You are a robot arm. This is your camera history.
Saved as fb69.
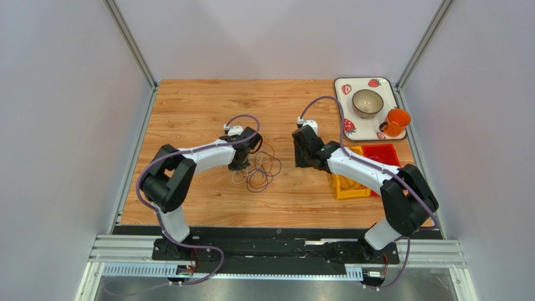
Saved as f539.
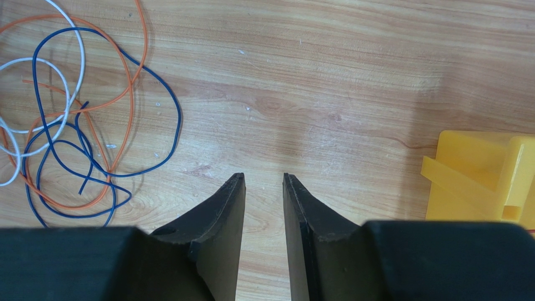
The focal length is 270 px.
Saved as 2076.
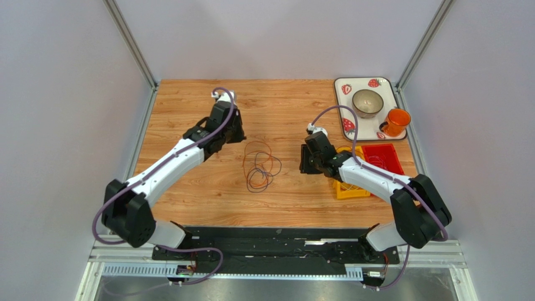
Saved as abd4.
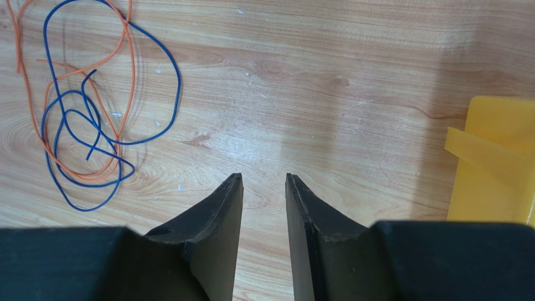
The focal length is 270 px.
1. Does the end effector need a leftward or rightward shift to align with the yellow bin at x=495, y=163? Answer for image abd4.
Right, that's it.
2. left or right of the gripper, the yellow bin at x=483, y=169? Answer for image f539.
Right, as far as I can tell.
